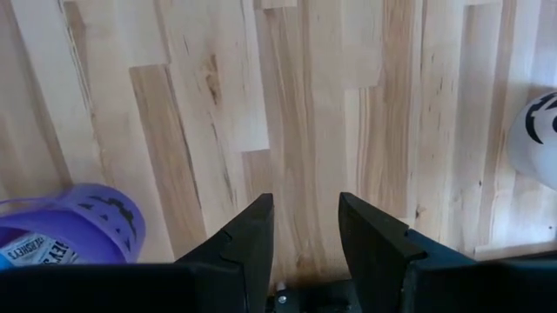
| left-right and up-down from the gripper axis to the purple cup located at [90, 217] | 17.8 cm to the left / 7.8 cm down |
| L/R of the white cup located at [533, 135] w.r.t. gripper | Right |
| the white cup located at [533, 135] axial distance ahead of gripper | 20.5 cm |
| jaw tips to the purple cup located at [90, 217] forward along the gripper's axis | 11.1 cm |
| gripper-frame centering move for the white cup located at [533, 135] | 26.6 cm to the right / 3.1 cm down |
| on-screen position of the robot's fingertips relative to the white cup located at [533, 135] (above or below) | Below |
